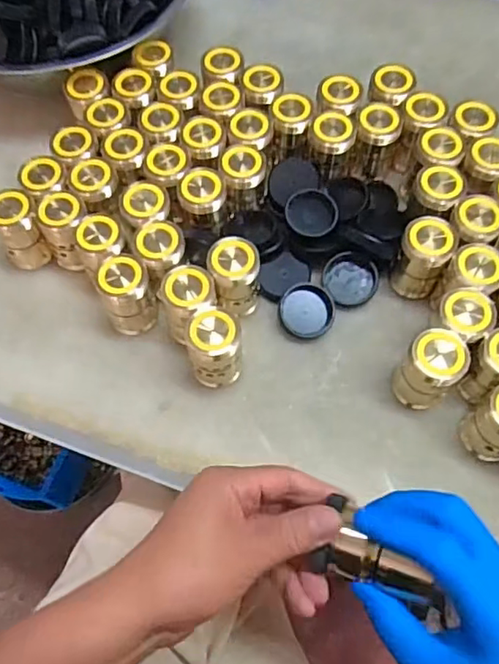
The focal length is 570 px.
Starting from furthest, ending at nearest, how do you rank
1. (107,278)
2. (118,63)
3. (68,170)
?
(118,63) > (68,170) > (107,278)

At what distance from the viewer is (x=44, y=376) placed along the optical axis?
17.31 inches

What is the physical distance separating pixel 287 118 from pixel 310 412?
247mm

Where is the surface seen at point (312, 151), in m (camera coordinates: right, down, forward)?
(0.053, -0.153, 0.487)

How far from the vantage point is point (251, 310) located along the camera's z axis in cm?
47.4

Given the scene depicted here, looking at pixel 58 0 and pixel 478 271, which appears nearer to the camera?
pixel 478 271

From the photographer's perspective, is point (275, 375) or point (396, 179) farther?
point (396, 179)

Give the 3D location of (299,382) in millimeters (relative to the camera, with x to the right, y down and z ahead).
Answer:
(38, 39, 441)

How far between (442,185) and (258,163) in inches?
5.66

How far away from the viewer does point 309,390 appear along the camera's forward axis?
0.44m

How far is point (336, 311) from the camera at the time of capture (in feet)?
1.53

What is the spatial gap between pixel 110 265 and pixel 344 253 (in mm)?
184

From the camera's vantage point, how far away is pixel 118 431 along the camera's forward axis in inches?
17.00

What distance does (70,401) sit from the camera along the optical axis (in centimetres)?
43.8

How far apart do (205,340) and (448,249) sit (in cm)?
19.2

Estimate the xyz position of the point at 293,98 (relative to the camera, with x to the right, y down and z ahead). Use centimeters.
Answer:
(3.6, -19.5, 47.9)

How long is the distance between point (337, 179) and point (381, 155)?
4.2cm

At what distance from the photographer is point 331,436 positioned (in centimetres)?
42.4

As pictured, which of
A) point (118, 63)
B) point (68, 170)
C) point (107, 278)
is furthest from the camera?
point (118, 63)

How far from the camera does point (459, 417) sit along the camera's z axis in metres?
0.43

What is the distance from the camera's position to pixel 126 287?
41.9 cm

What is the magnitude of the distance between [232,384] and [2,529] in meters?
0.90

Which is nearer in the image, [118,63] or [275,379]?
[275,379]
